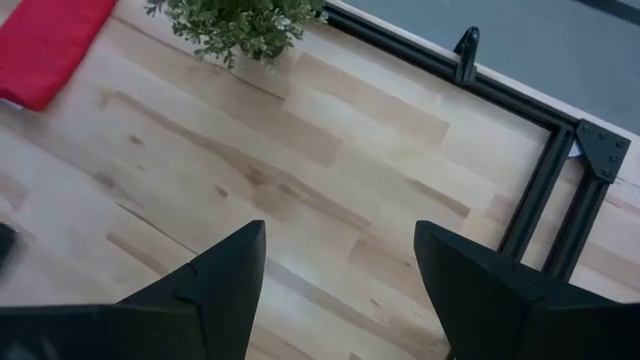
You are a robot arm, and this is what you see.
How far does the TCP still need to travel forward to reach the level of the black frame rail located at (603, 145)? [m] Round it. 0.28 m
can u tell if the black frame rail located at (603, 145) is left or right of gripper right
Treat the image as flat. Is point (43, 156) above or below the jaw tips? above
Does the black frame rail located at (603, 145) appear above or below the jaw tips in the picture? above
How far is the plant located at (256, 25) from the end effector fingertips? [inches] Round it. 11 in
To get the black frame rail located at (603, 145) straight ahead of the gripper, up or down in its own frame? down
